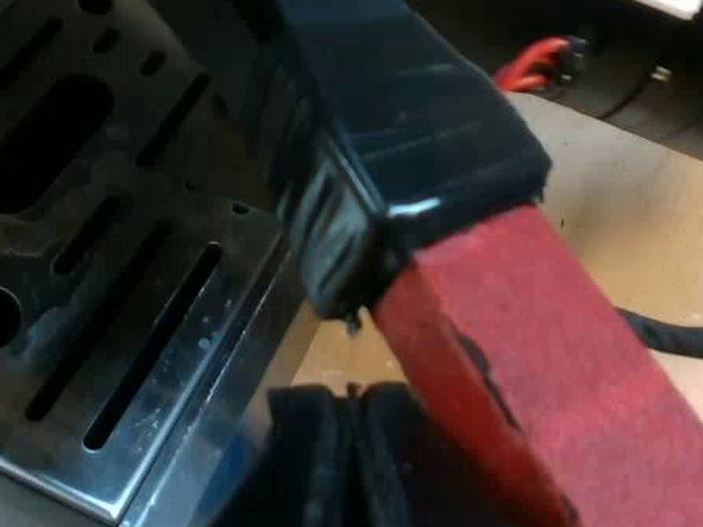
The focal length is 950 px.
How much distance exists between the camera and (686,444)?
0.306ft

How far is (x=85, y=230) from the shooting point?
256mm

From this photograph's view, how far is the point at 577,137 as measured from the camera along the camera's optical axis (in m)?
0.406

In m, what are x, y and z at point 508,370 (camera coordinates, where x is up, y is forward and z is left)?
(-0.010, 0.092, -0.015)

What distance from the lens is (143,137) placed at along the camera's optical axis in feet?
0.910

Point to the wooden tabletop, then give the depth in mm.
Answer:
(686, 238), 390 mm

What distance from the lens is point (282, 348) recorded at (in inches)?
10.30

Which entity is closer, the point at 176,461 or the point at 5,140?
the point at 176,461

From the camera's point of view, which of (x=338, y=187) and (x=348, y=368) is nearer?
(x=338, y=187)

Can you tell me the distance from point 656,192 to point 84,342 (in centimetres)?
25.6

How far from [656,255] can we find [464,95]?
295 mm

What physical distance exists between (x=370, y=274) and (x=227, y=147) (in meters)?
0.193

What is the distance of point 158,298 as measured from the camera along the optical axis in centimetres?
25.1

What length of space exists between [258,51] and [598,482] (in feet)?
0.196

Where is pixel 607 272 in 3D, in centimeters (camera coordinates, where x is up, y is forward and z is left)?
(-0.4, 36.9, -9.8)

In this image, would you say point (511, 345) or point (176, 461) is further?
point (176, 461)

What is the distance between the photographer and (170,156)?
0.909ft

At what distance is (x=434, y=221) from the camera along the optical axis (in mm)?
96
